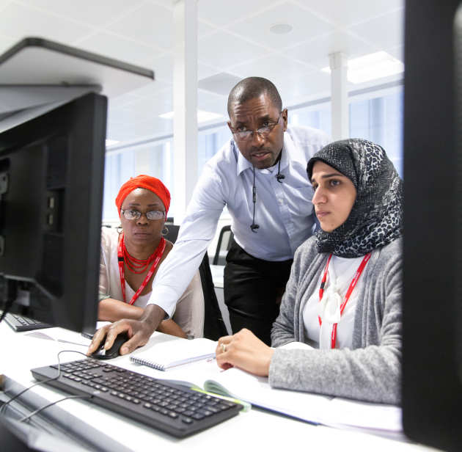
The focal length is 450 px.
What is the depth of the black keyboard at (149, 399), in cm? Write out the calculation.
Edge pixels: (41, 367), (219, 424)
Real size ≈ 29.1 cm
Size in pixels = √((219 - 41)² + (424 - 367)²) = 187 px
Distance from the camera = focal length · real size / size in pixels = 450 · 29.1 / 187 = 70.0 cm
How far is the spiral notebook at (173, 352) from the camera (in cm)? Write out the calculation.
Edge pixels: (135, 363), (216, 341)
Real size ≈ 19.3 cm
Size in pixels = √((216 - 135)² + (363 - 341)²) = 84 px
Distance from the camera = focal length · real size / size in pixels = 450 · 19.3 / 84 = 103.4 cm
